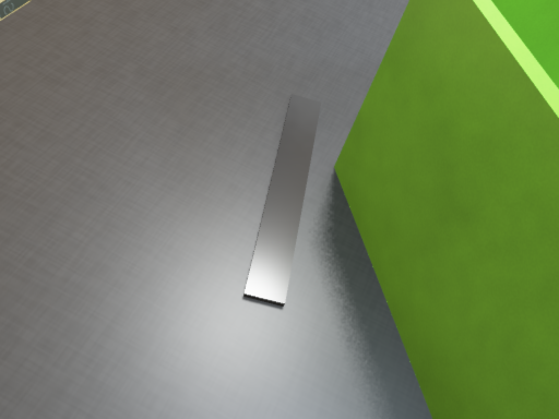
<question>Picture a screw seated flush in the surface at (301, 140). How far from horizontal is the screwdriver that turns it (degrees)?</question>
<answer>about 90°</answer>
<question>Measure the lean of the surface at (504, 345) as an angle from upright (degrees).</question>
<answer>about 0°</answer>
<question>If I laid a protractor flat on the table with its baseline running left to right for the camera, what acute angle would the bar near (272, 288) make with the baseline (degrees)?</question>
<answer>about 80°</answer>
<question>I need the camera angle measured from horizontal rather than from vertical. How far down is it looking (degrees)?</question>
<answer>about 52°</answer>
